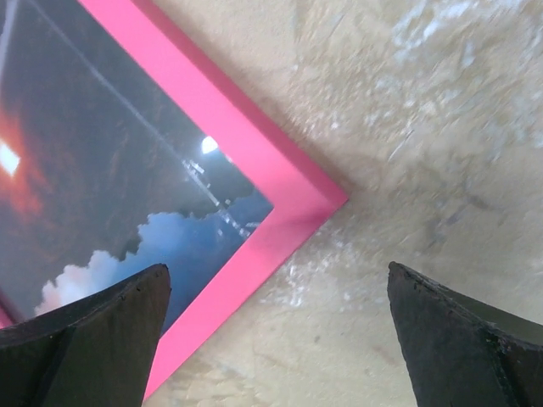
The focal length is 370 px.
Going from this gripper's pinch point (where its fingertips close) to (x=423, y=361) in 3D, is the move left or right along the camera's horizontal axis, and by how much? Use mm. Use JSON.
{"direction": "right", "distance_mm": 44}

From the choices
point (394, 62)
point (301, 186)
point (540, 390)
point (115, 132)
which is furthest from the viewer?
point (115, 132)

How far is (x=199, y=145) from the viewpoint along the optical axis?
0.194m

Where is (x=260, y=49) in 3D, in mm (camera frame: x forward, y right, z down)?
(171, -5, -71)

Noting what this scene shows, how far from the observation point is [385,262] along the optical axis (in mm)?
168

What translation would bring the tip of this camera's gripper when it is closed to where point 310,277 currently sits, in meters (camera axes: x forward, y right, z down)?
(0.041, 0.018, 0.010)

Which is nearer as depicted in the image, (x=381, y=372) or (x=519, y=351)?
(x=519, y=351)

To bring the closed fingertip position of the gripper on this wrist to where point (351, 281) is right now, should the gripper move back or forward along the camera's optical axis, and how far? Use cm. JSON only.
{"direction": "forward", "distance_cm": 3.1}

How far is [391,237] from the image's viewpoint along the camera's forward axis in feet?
0.537

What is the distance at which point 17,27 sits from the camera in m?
0.239

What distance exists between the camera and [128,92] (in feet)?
0.687

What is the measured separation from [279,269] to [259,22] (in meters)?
0.121

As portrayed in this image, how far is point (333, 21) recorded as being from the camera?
0.153 meters

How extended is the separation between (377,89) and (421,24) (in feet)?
0.092

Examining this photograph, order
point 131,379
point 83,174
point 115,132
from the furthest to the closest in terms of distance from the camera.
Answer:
point 83,174
point 115,132
point 131,379

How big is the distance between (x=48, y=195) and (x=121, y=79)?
0.391 ft

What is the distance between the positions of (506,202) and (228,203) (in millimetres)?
126

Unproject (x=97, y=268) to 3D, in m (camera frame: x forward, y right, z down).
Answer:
(0.266, -0.125, 0.047)

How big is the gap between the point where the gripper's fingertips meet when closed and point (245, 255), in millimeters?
47

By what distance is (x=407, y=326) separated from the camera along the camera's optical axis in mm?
122

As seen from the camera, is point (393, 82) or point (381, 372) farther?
point (381, 372)

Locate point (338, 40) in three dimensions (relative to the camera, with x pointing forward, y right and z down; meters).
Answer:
(0.154, 0.028, -0.068)

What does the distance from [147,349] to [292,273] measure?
3.52 inches

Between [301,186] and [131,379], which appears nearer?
[131,379]

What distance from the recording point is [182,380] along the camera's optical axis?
0.261 m

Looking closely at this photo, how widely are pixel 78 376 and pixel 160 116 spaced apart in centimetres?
14.9

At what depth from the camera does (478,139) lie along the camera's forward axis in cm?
13.8
